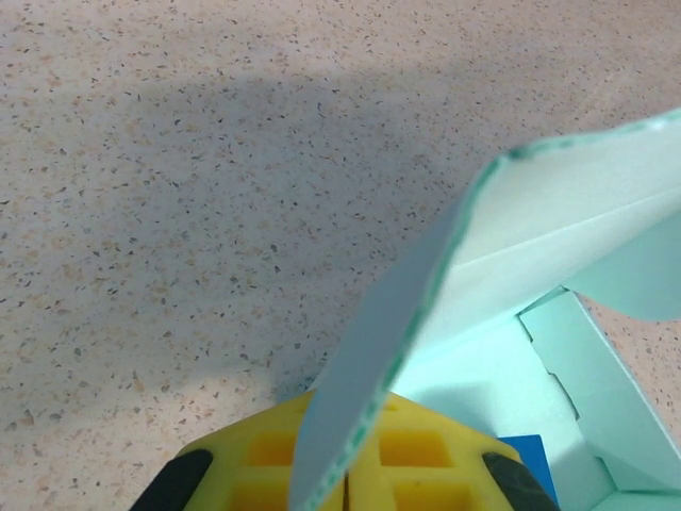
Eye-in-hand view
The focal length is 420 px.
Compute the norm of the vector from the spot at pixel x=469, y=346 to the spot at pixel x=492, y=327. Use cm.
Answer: Approx. 1.6 cm.
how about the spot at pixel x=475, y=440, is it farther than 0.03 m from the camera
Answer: Yes.
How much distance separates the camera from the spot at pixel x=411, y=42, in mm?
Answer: Approx. 311 mm.
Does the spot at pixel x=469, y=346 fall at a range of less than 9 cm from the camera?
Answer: No.
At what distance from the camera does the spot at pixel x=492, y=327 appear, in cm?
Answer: Approx. 22.6 cm.
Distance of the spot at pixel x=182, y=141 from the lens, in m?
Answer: Approx. 0.228 m.
